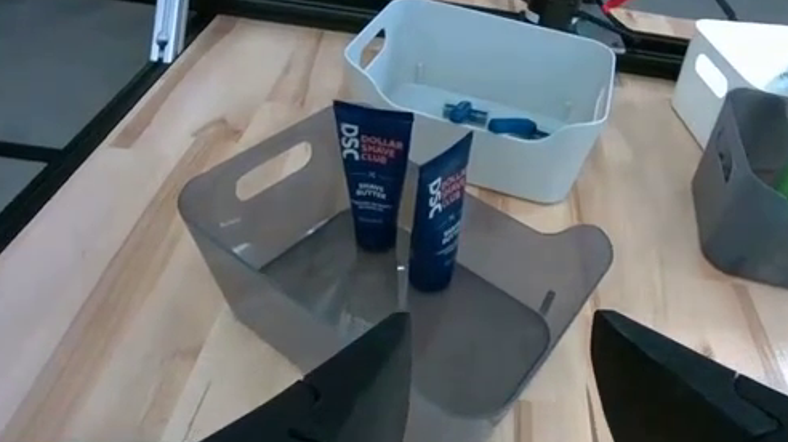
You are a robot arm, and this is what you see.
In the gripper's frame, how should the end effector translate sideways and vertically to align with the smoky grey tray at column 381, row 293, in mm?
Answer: left 62 mm, down 86 mm
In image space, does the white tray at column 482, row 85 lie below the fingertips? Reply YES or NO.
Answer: NO
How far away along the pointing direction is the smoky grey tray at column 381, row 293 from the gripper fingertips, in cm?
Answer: approx. 20.3 cm
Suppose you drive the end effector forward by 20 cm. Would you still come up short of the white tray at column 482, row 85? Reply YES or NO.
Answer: YES
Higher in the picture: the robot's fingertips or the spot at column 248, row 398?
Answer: the robot's fingertips
